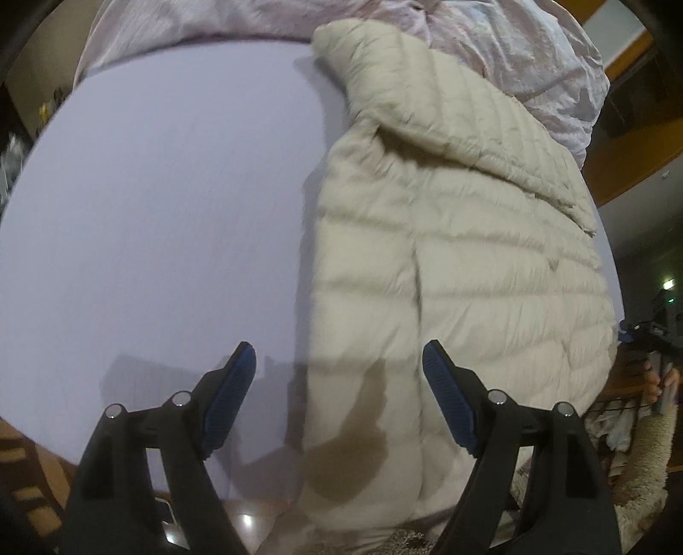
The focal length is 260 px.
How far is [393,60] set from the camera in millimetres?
178

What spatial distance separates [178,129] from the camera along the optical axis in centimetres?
16.6

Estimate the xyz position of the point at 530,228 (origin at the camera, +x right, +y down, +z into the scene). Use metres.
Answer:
(0.210, -0.055, 0.230)

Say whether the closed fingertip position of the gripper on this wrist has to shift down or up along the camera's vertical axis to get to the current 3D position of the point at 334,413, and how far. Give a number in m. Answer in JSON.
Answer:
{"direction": "down", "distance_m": 0.041}

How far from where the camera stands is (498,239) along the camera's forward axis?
20.7 cm

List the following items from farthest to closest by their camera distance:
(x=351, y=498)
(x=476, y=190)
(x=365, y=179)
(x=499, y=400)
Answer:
(x=476, y=190), (x=365, y=179), (x=351, y=498), (x=499, y=400)

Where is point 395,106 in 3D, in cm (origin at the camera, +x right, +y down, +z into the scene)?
(4.3, -13.5, 17.2)

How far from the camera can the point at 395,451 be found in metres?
0.14

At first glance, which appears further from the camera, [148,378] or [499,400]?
[148,378]

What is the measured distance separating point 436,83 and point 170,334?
0.988 feet

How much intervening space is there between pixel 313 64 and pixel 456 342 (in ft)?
1.12

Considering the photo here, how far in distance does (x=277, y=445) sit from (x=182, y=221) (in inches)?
6.39

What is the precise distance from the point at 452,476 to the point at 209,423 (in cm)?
18.0

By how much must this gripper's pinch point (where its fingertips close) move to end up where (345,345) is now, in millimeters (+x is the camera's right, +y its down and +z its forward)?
(3, 3, 14)

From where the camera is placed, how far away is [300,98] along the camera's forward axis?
0.723ft

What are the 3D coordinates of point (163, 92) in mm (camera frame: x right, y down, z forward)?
(-177, -187, 169)

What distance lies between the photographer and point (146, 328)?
0.14 metres

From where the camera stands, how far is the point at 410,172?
0.20 m

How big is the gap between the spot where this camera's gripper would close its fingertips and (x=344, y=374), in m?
0.02

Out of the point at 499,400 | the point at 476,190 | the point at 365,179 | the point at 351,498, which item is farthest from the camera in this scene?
the point at 476,190

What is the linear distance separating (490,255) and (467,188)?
0.07 m

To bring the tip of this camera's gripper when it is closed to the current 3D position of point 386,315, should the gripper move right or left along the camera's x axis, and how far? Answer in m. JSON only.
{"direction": "right", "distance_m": 0.029}

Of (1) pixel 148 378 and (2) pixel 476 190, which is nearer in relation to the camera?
(1) pixel 148 378

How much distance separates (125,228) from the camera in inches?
5.33

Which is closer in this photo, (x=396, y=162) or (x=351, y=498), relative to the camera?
(x=351, y=498)

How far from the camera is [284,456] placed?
0.460 feet

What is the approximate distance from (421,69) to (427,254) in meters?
0.18
